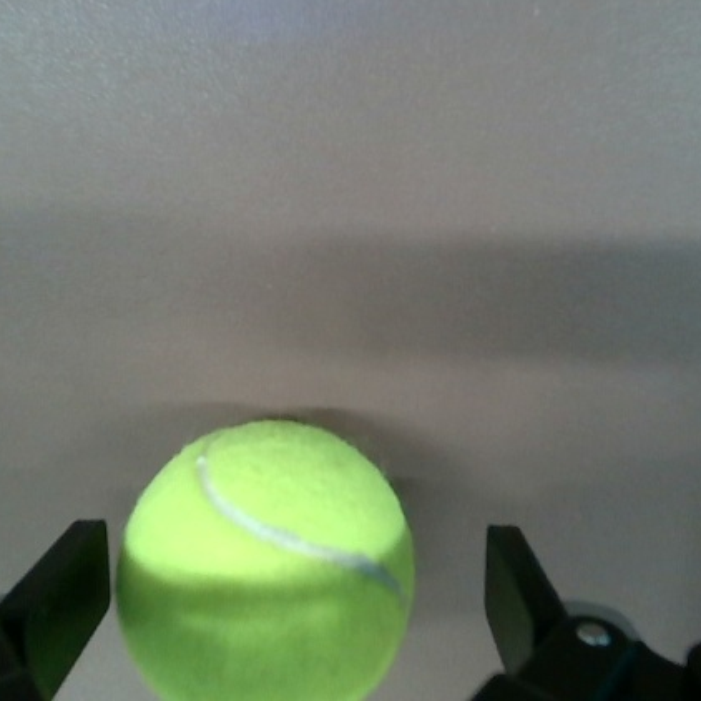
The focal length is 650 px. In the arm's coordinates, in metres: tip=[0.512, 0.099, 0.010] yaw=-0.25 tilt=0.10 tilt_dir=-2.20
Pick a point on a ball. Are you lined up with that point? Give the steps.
Ball: pixel (264, 577)
Where the gripper would land: (302, 538)
Error right in the picture: about -0.003 m
Error up in the picture: about 0.014 m, ignoring height (the point only appears below the landing spot because of the viewpoint)
Picture right, in the arm's axes = (cos(yaw), sin(yaw)) = (cos(-0.25), sin(-0.25)) = (0.969, -0.247)
Picture up, in the arm's axes = (-sin(yaw), cos(yaw)) = (0.247, 0.969)
Move = error right * picture right + error up * picture up = -0.003 * (0.969, -0.247) + 0.014 * (0.247, 0.969) = (0.001, 0.014) m
Target = tip + move = (0.512, 0.099) + (0.001, 0.014) = (0.513, 0.113) m
Distance to move = sqrt(0.001^2 + 0.014^2) = 0.014 m
Lined up (within 0.02 m)? 0.014 < 0.02, so yes
